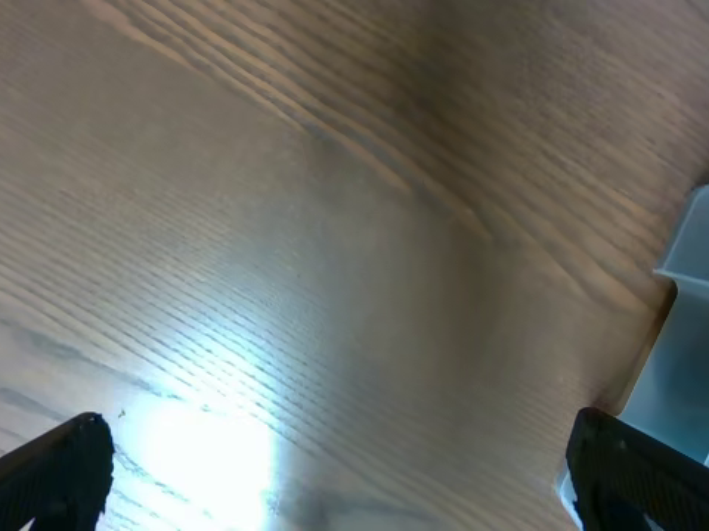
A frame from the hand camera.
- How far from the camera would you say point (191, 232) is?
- 11.7 inches
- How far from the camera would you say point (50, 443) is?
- 3.0 inches
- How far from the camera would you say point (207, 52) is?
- 11.3 inches
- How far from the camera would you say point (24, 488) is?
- 2.8 inches
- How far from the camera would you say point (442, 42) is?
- 11.9 inches
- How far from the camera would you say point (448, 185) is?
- 12.2 inches
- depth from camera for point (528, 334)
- 12.8 inches
